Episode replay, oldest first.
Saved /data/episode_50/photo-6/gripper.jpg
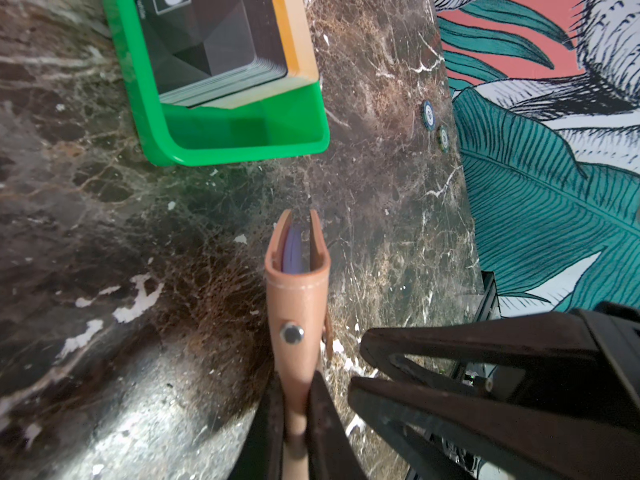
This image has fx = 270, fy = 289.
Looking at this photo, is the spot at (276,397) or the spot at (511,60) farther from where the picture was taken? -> spot at (511,60)
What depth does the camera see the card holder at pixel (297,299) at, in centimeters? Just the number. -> 7.3
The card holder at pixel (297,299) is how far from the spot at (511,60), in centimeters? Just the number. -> 62.8
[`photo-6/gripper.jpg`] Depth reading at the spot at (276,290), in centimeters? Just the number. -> 7.4
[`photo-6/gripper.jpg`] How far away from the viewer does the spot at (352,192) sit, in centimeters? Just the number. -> 23.9
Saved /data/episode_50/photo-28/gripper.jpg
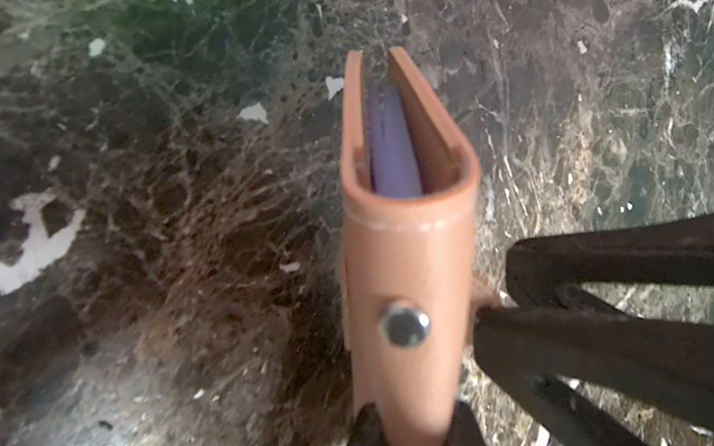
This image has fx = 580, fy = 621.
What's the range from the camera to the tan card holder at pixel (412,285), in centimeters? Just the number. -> 7.7
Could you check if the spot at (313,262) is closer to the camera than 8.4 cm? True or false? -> false
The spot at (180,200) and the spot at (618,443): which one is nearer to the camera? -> spot at (618,443)
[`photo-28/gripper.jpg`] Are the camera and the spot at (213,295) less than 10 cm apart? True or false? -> false
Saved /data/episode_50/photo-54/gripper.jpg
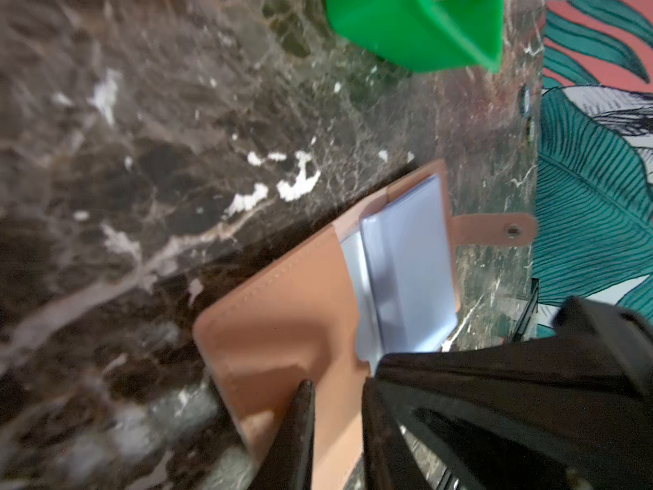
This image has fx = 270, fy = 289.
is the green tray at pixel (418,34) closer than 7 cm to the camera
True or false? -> false
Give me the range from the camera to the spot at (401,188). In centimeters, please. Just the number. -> 14.4
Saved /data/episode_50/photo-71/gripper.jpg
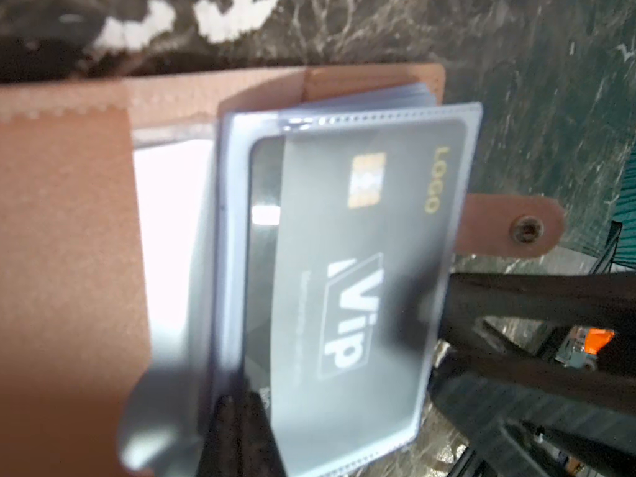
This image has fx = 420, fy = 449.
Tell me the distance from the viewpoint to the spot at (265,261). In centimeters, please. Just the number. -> 8.5
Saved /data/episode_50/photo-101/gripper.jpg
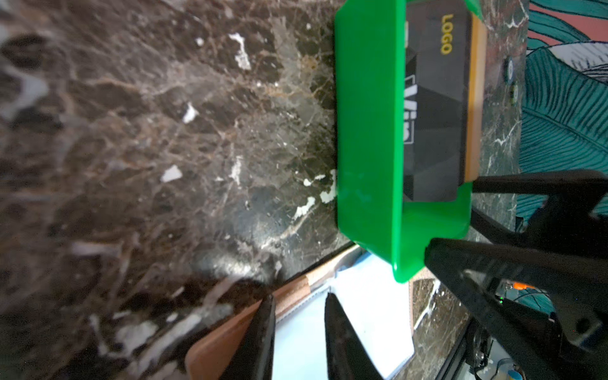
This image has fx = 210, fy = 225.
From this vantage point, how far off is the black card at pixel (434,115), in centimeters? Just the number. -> 10.5
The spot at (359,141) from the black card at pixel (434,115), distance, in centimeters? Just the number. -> 4.1
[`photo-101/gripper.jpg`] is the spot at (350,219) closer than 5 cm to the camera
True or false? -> false
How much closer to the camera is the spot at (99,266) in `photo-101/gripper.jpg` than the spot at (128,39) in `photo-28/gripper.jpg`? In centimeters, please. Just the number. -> 7.3
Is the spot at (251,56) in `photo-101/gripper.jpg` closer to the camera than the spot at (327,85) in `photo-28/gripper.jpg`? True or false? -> true
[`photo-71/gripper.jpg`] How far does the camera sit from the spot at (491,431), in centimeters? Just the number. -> 11.1
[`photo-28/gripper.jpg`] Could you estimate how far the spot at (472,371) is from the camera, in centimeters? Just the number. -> 21.0
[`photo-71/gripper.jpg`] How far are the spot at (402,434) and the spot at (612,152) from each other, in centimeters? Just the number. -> 39.7
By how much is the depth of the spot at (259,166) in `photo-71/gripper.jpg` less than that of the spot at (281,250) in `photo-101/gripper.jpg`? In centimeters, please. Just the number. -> 2.6
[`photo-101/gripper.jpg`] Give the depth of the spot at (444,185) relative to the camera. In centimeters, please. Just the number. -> 11.5
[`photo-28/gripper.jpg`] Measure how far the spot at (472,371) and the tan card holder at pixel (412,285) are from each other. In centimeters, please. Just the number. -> 14.3
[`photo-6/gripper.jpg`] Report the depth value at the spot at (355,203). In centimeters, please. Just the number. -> 24.2
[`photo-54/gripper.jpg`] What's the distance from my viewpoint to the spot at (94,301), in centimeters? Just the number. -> 6.4
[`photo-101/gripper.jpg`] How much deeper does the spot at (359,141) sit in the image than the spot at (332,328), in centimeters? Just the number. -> 2.6
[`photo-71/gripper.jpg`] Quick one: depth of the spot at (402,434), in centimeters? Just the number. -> 13.6
